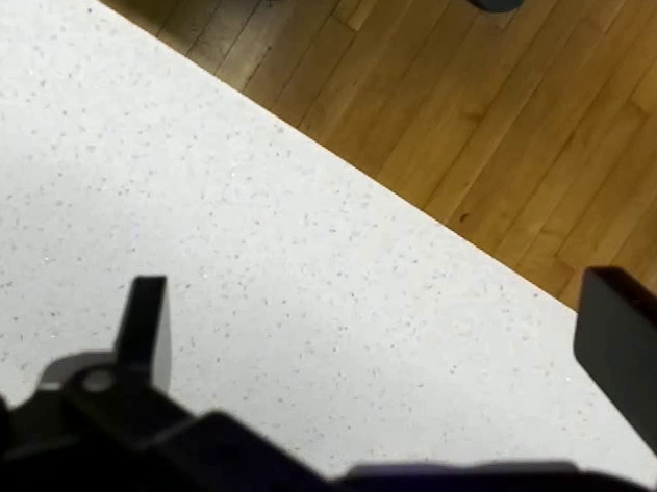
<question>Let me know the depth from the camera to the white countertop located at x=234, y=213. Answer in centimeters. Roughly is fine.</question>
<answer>47 centimeters</answer>
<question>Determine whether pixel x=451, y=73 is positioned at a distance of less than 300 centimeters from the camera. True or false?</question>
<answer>true</answer>
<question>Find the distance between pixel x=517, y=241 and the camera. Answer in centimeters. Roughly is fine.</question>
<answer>139 centimeters</answer>
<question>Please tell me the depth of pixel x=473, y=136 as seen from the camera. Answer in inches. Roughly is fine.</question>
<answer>52 inches</answer>
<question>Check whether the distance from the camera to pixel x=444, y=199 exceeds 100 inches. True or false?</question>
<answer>false</answer>
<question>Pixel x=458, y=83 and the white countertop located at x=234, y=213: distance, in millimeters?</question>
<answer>908 millimeters</answer>
